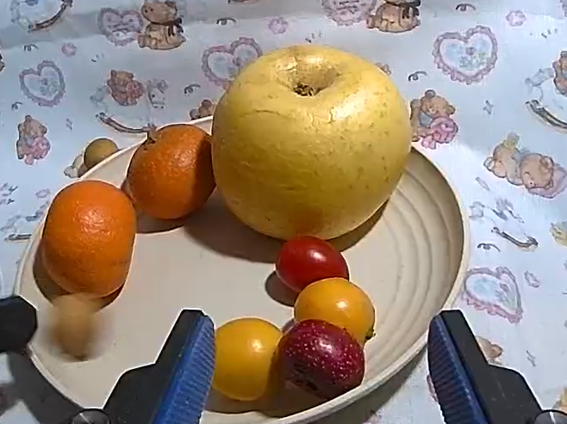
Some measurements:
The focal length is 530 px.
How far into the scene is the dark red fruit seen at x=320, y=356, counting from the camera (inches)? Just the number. 5.9
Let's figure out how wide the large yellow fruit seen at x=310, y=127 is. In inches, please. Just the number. 3.2
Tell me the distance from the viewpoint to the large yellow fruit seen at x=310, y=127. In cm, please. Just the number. 19.8
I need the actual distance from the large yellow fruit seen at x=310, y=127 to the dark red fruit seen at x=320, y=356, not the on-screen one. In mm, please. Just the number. 86
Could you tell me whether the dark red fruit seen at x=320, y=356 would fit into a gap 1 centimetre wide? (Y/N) N
